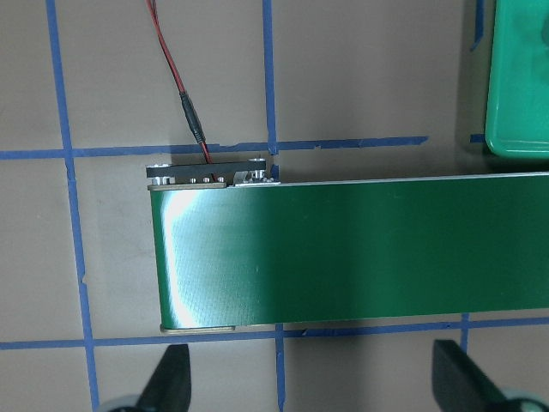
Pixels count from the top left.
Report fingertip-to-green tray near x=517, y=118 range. 44.7 cm
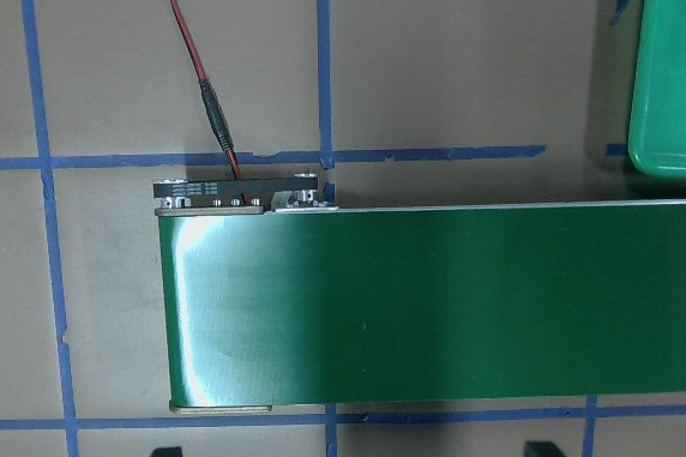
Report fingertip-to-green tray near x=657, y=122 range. 44.8 cm
